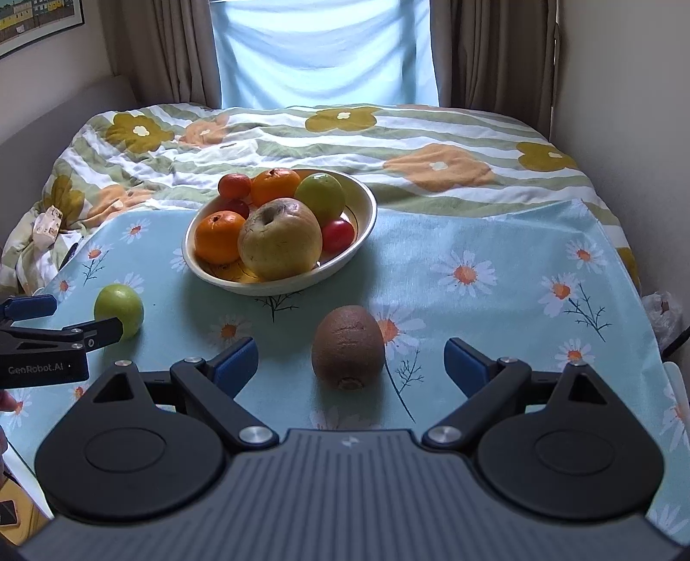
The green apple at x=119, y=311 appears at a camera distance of 230 mm.
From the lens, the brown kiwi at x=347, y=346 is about 200 mm away.
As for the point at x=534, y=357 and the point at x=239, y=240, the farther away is the point at x=239, y=240.
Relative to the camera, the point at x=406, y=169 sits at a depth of 788 mm.
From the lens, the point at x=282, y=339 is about 247 mm away.
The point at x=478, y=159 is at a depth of 808 mm.
